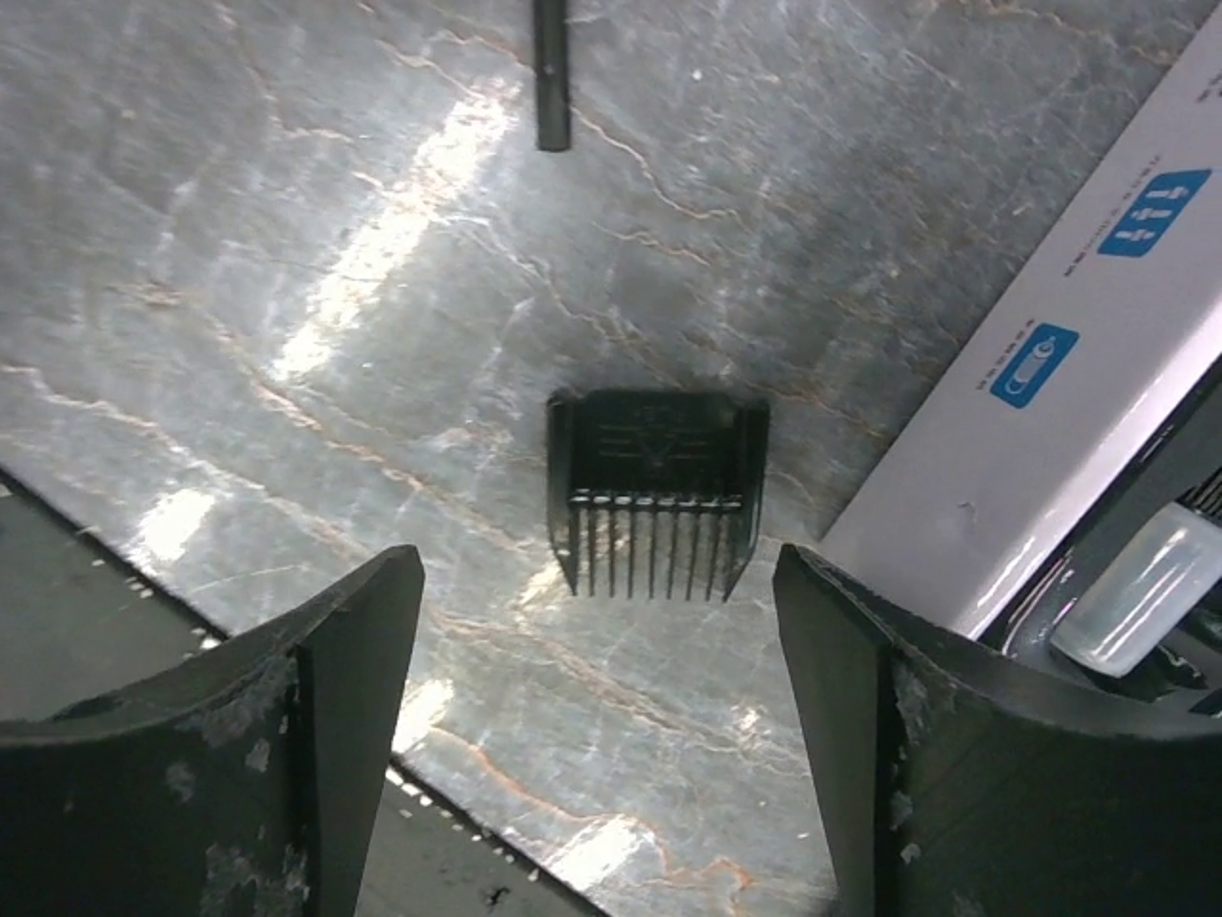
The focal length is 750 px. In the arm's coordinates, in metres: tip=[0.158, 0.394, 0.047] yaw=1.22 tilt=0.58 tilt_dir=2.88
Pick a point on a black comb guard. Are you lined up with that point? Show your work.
Black comb guard: pixel (655, 472)
Spot straight below the gripper: (604, 519)
Error right in the image ≈ 0.012 m
Error up in the image ≈ 0.012 m
Image right, in the arm's axes = (cos(yaw), sin(yaw)) = (cos(1.22), sin(1.22)) = (0.344, 0.939)
Image up, in the arm's axes = (-sin(yaw), cos(yaw)) = (-0.939, 0.344)
Move = error right × image right + error up × image up = 0.012 × (0.344, 0.939) + 0.012 × (-0.939, 0.344) = (-0.007, 0.015) m
Goal = tip + move = (0.158, 0.394) + (-0.007, 0.015) = (0.151, 0.409) m
Length of the move = √((-0.007)² + 0.015²) = 0.017 m
Lined up (within 0.02 m)? 0.017 < 0.02, so yes
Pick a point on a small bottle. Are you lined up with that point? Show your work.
Small bottle: pixel (1165, 572)
Spot straight below the gripper: (604, 519)
Error right in the image ≈ 0.096 m
Error up in the image ≈ 0.009 m, after correcting for the viewing angle (in raw pixels, the point is below the landing spot)
Image right, in the arm's axes = (cos(yaw), sin(yaw)) = (cos(1.22), sin(1.22)) = (0.344, 0.939)
Image up, in the arm's axes = (-sin(yaw), cos(yaw)) = (-0.939, 0.344)
Move = error right × image right + error up × image up = 0.096 × (0.344, 0.939) + 0.009 × (-0.939, 0.344) = (0.025, 0.093) m
Goal = tip + move = (0.158, 0.394) + (0.025, 0.093) = (0.183, 0.487) m
Length of the move = √(0.025² + 0.093²) = 0.096 m
Lined up (within 0.02 m)? 0.096 ≥ 0.02, so no
